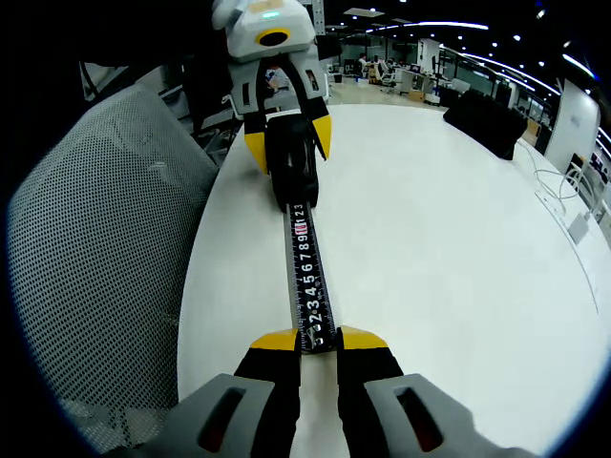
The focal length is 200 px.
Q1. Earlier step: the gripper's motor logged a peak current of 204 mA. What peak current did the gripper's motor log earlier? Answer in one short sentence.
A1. The gripper's motor logged a peak current of 204 mA.

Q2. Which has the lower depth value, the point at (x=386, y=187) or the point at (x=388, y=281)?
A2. The point at (x=388, y=281)

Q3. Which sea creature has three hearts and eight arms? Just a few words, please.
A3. The octopus

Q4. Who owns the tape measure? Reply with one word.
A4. Unknown

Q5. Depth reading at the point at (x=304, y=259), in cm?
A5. 15.8 centimetres

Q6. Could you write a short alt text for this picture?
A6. Two grippers with yellow-tipped fingers stretch out a black tape measure above a white table in an office.

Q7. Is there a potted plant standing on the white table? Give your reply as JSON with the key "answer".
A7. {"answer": "no"}

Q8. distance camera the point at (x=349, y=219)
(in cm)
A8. 19.5 centimetres

